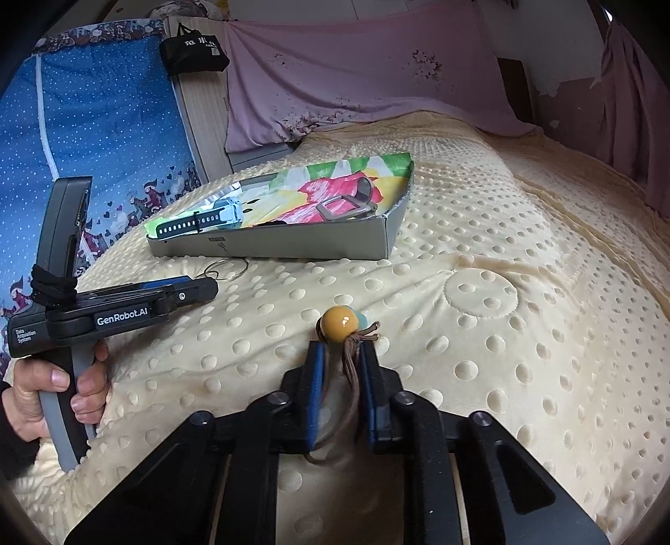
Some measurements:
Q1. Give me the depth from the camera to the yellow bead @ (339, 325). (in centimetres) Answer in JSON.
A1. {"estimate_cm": 11.8}

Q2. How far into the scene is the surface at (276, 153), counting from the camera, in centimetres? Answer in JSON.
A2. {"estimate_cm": 129.2}

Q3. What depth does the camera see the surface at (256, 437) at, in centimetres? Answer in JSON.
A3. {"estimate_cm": 6.0}

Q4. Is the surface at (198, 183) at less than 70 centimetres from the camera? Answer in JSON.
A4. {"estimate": false}

